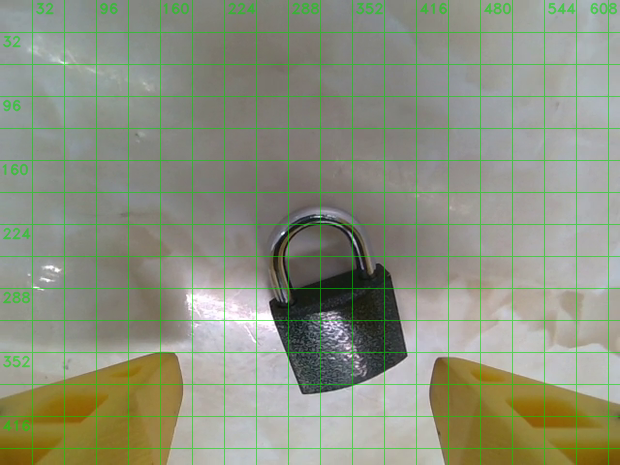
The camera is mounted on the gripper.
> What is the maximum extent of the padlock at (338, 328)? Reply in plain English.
2.0 inches.
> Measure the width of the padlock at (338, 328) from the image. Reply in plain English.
About 1.3 inches, judging by the image.
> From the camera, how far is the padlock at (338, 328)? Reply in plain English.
Roughly 3.9 inches.
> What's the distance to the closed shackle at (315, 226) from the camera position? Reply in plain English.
3.9 inches, roughly.
